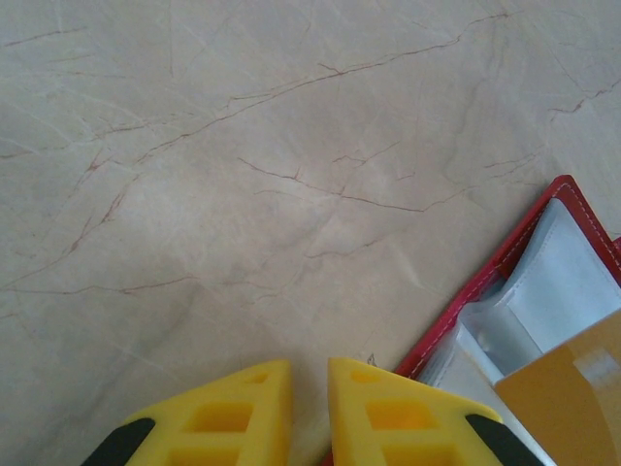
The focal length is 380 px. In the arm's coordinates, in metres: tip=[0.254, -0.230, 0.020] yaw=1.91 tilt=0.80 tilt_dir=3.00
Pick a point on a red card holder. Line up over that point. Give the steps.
Red card holder: pixel (564, 189)
Spot straight below the gripper: (299, 376)
Offset right in the image ≈ 0.115 m
Offset up in the image ≈ 0.065 m
Image right, in the arm's axes = (cos(yaw), sin(yaw)) = (cos(1.91), sin(1.91)) = (-0.333, 0.943)
Image up, in the arm's axes = (-sin(yaw), cos(yaw)) = (-0.943, -0.333)
Move = offset right · image right + offset up · image up = 0.115 · (-0.333, 0.943) + 0.065 · (-0.943, -0.333) = (-0.100, 0.087) m
New position = tip + move = (0.254, -0.230) + (-0.100, 0.087) = (0.154, -0.143) m
Length of the move = √((-0.100)² + 0.087²) = 0.133 m
Already lined up (within 0.02 m)? 0.133 ≥ 0.02, so no
